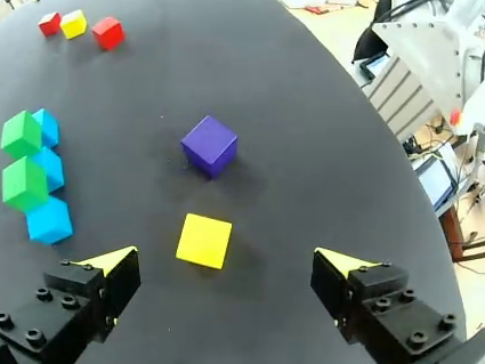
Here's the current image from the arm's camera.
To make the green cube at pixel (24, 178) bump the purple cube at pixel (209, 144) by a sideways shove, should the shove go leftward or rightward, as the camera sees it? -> rightward
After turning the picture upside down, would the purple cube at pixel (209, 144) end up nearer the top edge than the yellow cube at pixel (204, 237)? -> no
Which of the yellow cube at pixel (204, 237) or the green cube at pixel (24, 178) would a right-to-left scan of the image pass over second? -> the green cube
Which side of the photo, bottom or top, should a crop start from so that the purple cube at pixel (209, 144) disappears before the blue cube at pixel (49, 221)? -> top
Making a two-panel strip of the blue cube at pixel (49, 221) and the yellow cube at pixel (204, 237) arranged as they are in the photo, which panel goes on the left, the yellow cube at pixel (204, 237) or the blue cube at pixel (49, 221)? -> the blue cube
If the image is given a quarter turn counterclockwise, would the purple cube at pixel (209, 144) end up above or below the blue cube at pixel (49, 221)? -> above
